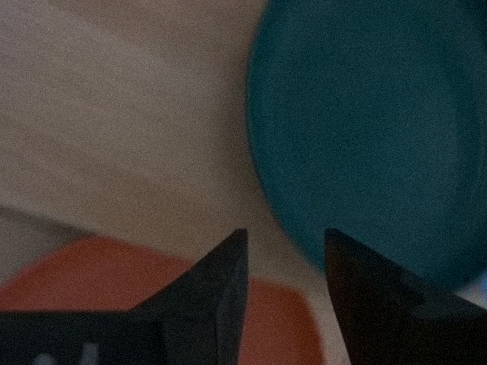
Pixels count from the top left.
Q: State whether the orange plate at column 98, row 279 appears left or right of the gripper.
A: left
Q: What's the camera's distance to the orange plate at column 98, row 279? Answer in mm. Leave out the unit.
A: 175
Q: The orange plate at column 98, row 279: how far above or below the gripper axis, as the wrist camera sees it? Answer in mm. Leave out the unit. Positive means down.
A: +53
